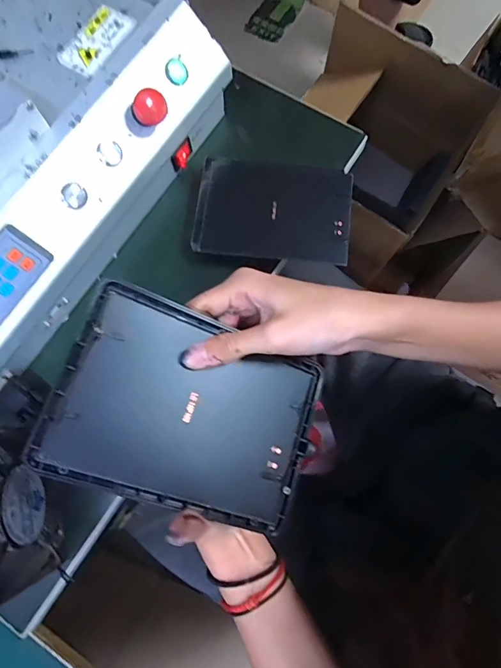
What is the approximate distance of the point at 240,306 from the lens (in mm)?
275

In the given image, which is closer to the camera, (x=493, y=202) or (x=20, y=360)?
(x=20, y=360)

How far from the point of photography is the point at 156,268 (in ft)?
1.401

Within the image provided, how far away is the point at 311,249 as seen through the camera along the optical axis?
0.409 m

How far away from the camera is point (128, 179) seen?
366 mm

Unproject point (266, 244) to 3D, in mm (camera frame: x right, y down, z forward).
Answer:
(16, -90, 411)

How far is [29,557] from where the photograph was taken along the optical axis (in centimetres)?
33.2

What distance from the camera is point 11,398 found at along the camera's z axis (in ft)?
1.238

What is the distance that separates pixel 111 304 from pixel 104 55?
25.0 cm

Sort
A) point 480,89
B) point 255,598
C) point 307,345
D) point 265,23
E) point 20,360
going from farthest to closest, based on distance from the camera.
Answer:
point 265,23 → point 480,89 → point 20,360 → point 255,598 → point 307,345

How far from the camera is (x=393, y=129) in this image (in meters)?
0.875

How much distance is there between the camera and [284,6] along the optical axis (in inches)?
62.30

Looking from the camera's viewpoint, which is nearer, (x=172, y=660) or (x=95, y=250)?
(x=95, y=250)

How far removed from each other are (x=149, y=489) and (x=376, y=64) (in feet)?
2.826

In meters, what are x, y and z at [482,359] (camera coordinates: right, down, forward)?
(0.176, 0.020, 0.310)

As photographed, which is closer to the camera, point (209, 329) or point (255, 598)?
point (209, 329)

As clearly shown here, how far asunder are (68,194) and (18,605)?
1.219ft

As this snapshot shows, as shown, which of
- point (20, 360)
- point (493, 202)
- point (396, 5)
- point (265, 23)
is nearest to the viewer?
point (20, 360)

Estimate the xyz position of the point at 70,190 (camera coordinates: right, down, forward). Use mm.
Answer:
(-151, -121, 344)

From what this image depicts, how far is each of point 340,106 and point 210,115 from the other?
1.413 feet

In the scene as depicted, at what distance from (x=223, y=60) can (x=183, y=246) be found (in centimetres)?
17.9

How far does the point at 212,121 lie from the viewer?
45.6cm

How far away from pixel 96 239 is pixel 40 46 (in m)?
0.167
